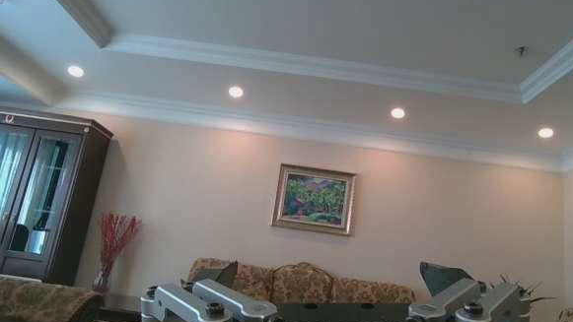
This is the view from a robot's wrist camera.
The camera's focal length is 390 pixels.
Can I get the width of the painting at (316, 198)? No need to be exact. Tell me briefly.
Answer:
Looks like 0.8 metres.
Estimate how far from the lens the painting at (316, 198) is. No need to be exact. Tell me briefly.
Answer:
Estimated at 4.0 metres.
